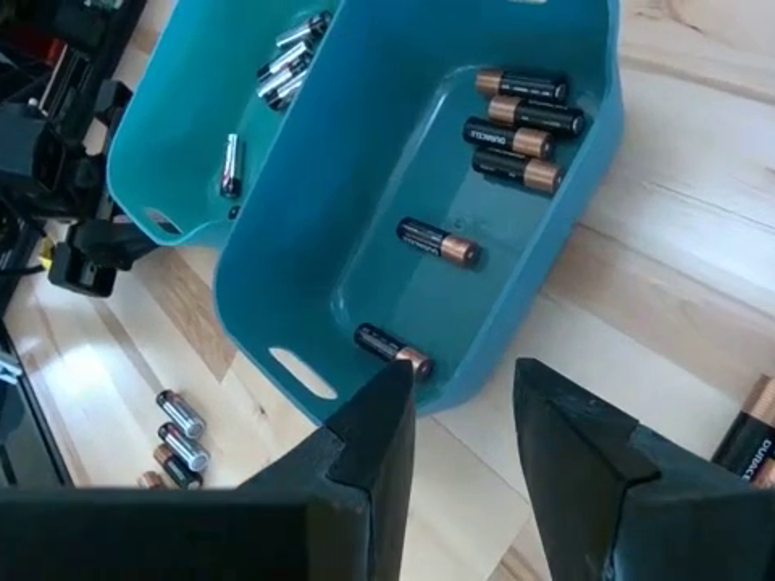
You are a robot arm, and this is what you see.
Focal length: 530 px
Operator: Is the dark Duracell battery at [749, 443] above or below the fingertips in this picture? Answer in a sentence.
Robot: The dark Duracell battery at [749, 443] appears below the fingertips in the picture.
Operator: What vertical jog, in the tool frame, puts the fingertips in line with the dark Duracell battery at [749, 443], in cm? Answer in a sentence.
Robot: You'd move 5.9 centimetres down.
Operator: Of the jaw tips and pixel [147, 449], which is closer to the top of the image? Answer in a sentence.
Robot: The jaw tips are closer to the top edge than pixel [147, 449].
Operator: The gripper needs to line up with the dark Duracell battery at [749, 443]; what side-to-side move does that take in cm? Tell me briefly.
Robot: Approximately 11.1 centimetres right.
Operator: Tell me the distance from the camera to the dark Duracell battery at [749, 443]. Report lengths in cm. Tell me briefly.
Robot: About 18.6 centimetres from the camera.
